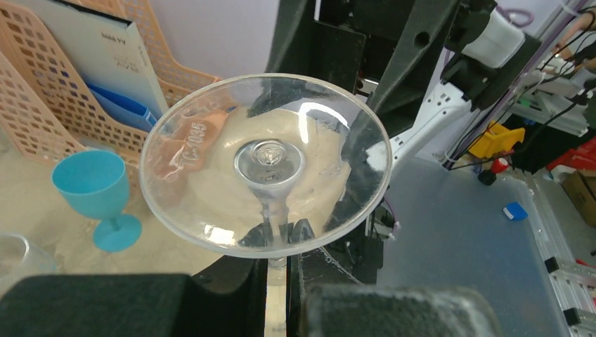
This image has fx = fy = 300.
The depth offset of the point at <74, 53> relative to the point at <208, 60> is -324 millimeters.
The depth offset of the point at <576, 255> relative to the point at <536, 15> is 163 millimeters.
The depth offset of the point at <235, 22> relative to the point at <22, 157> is 133 millimeters.
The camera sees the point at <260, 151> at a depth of 89 millimeters.
